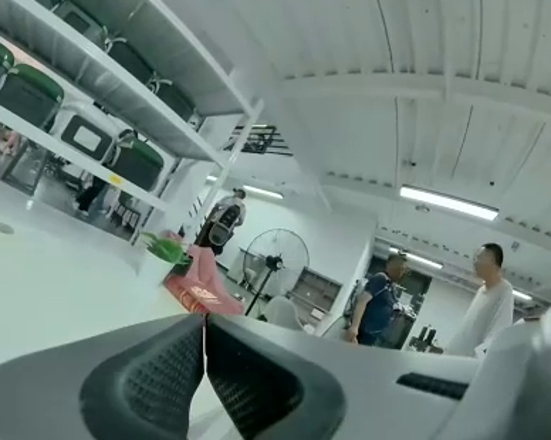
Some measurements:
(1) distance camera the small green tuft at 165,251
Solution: Approx. 2.0 feet
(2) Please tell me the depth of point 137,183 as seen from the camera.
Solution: Approx. 3.3 feet
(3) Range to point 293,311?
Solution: Approx. 6.8 feet
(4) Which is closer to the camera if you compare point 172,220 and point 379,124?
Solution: Point 172,220
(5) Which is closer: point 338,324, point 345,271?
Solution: Point 338,324
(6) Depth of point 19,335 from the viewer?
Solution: Approx. 0.4 feet
